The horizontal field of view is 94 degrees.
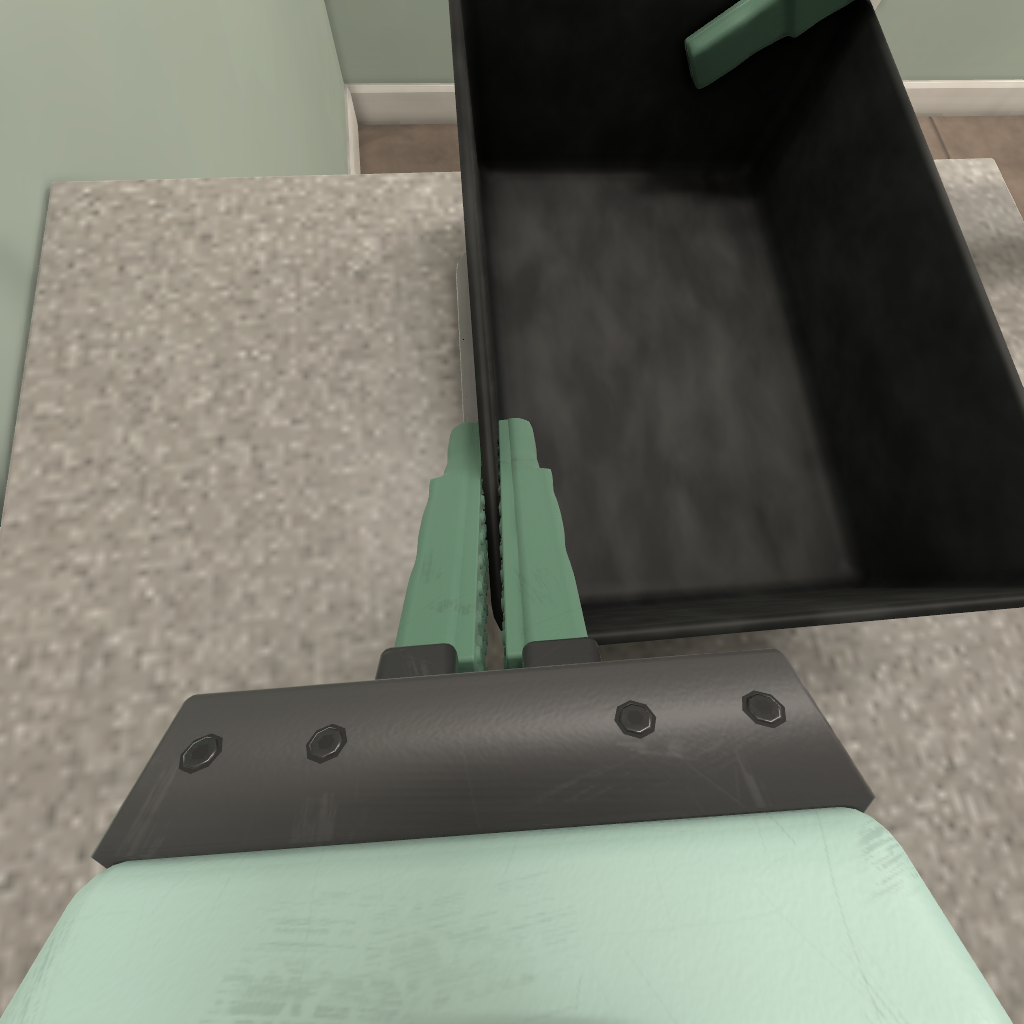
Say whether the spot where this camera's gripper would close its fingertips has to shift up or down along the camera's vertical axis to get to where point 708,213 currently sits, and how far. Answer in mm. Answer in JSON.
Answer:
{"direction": "up", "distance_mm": 132}

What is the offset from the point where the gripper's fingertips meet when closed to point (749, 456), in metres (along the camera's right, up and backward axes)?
(0.113, 0.001, -0.046)

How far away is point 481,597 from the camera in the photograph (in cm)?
9.9

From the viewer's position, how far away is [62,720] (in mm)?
191

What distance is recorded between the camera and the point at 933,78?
4.891 ft

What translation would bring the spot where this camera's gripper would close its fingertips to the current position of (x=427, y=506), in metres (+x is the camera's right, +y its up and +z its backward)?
(-0.014, -0.023, 0.048)

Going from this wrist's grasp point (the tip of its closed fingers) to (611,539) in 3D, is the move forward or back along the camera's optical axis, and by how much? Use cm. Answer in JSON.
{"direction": "forward", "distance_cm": 3.2}

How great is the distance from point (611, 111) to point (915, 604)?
24.5 centimetres

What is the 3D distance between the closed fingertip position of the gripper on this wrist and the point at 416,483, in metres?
0.074

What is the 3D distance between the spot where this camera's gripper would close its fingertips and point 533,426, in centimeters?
4.7

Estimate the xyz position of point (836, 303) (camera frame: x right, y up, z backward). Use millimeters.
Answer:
(142, 91, -207)

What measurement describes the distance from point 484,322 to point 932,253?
164 millimetres

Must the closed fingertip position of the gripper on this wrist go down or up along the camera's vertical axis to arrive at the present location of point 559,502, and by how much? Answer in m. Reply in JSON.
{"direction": "down", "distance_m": 0.020}

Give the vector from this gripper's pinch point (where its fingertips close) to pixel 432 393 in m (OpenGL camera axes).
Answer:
(-0.034, 0.036, -0.074)

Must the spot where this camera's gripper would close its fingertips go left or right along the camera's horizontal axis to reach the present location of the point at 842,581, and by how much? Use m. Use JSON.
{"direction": "right", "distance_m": 0.146}

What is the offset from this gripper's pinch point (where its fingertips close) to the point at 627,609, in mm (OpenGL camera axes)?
(49, -61, -9)

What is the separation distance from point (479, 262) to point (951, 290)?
16.2 cm

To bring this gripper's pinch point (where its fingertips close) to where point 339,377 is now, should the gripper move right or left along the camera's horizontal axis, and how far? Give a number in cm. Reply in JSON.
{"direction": "left", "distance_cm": 8.0}

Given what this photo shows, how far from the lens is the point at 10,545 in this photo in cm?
20.7

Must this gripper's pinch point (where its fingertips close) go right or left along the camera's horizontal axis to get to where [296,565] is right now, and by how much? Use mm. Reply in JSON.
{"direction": "left", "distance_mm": 91}
